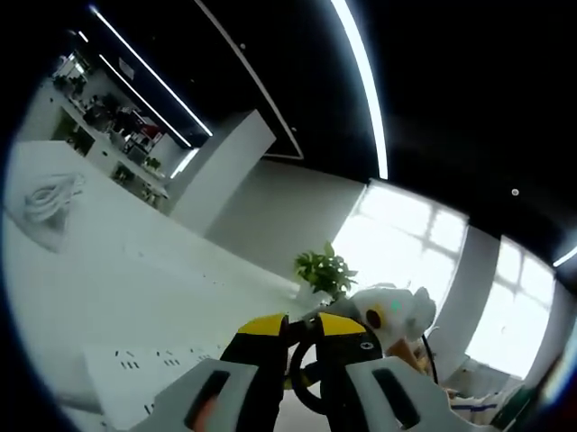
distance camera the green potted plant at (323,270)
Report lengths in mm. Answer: 968 mm or so.
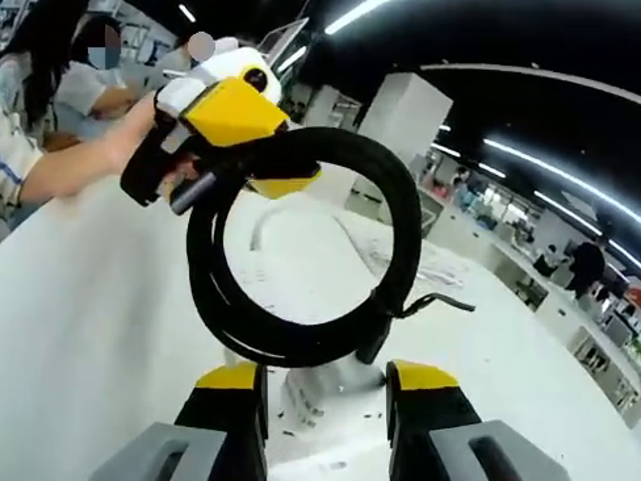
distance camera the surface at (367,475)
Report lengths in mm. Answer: 138 mm or so.
